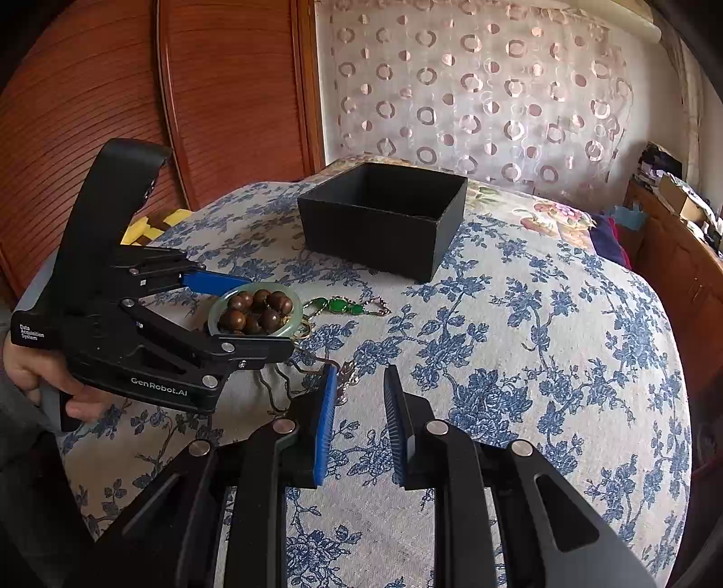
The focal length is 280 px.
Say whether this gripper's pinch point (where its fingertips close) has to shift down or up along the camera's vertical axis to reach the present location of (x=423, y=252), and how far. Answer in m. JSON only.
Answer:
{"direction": "up", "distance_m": 0.077}

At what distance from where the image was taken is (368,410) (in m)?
0.15

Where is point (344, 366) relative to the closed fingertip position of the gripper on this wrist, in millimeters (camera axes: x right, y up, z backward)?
(-11, -2, -43)

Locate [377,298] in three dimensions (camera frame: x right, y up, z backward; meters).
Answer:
(0.013, 0.005, -0.214)

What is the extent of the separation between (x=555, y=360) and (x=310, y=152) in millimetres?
1492

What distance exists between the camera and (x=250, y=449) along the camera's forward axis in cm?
6.7

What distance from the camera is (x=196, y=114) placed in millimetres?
670

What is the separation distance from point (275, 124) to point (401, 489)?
1.35m

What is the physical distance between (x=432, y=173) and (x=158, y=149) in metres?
0.27

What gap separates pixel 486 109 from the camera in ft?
4.68

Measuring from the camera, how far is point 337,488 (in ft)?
0.38

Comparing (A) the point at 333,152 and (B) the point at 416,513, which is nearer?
(B) the point at 416,513

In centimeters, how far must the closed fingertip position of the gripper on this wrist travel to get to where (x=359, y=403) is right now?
3.1

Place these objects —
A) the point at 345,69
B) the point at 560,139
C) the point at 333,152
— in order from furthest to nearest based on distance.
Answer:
the point at 333,152 > the point at 345,69 > the point at 560,139

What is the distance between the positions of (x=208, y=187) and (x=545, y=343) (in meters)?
1.08

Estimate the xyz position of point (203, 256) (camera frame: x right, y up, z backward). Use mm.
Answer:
(-182, 56, -283)

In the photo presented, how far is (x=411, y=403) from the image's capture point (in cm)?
9.0

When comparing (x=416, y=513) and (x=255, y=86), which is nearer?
(x=416, y=513)

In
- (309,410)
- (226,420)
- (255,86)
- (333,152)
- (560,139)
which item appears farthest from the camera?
(333,152)

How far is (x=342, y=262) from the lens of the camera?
25.3 cm

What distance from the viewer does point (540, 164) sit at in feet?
4.88

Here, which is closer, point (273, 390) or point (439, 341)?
point (273, 390)

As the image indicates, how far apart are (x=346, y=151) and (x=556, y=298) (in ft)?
7.73

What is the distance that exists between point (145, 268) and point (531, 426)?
0.26 metres

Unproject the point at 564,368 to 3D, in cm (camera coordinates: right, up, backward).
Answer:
(14.3, -4.4, -15.4)

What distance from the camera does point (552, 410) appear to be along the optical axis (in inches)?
5.25

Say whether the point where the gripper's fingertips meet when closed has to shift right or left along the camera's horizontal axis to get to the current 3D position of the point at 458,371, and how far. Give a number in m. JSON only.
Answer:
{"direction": "right", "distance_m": 0.061}
